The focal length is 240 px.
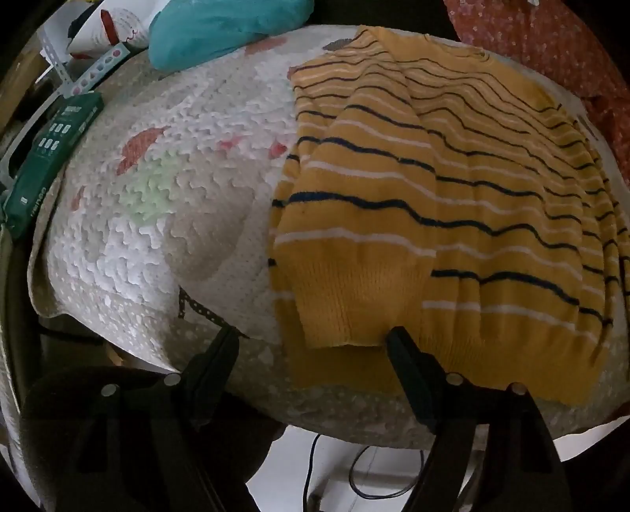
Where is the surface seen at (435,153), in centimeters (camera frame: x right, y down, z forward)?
(9.9, -9.0, 16.3)

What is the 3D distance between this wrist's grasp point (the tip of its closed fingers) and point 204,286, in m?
0.087

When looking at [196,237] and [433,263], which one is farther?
[196,237]

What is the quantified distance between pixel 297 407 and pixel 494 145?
0.916 feet

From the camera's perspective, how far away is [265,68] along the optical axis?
0.277 m

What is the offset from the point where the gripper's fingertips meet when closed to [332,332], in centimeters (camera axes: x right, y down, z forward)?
(1.0, 0.1, -0.8)

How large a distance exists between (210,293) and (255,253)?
0.143ft

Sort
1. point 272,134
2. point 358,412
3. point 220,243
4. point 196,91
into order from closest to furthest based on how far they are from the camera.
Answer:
point 358,412
point 220,243
point 272,134
point 196,91

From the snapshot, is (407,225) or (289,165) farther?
(289,165)

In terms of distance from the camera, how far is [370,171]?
140 millimetres

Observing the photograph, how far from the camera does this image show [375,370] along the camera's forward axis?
0.127 meters

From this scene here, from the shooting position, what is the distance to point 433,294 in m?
0.126

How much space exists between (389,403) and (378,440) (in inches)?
1.92

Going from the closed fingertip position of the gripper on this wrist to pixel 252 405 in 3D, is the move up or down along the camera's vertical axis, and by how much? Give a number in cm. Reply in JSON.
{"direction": "down", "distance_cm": 8.1}

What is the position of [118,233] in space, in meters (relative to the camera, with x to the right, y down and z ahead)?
(-0.198, -0.032, 0.185)

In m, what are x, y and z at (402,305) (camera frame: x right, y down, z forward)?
(0.048, 0.022, 0.123)

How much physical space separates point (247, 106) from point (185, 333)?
0.830ft

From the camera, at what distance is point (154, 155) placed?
8.61 inches

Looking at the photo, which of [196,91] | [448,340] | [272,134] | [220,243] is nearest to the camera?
[448,340]

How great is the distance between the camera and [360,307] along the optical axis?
0.397 ft

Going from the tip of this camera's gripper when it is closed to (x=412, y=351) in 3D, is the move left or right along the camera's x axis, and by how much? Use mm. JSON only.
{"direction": "right", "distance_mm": 41}

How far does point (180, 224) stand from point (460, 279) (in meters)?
0.209

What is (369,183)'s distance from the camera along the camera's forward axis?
0.137 meters

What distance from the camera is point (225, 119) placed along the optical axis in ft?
0.748

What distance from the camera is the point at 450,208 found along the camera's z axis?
0.482 feet

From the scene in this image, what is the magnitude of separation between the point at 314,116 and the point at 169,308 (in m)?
0.212

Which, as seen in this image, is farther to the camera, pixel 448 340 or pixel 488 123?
pixel 488 123
